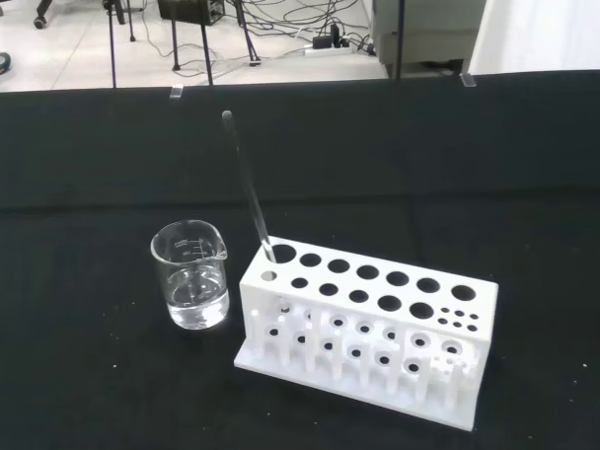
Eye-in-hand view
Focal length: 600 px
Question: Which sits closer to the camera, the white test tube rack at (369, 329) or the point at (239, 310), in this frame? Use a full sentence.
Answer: Depth-wise, of the white test tube rack at (369, 329) and the point at (239, 310), the nearer is the white test tube rack at (369, 329).

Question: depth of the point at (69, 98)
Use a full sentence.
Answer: The point at (69, 98) has a depth from the camera of 102.6 cm.

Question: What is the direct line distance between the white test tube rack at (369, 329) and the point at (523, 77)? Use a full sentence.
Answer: The white test tube rack at (369, 329) and the point at (523, 77) are 67.6 cm apart.

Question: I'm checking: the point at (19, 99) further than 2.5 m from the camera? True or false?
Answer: False

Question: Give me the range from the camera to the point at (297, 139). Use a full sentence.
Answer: The point at (297, 139) appears at a camera distance of 90.9 cm.

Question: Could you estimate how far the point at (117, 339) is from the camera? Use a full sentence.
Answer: From the viewpoint of this photo, the point at (117, 339) is 62.7 cm away.

